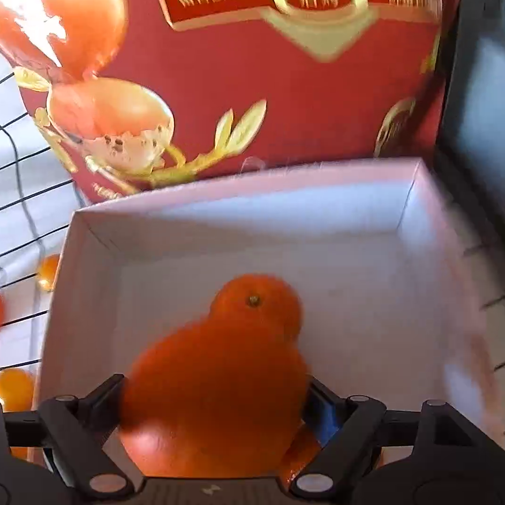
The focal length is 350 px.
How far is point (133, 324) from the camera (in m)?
0.222
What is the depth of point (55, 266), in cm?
24.1
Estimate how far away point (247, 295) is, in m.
0.173
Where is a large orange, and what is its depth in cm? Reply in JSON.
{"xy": [213, 399], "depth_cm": 10.3}
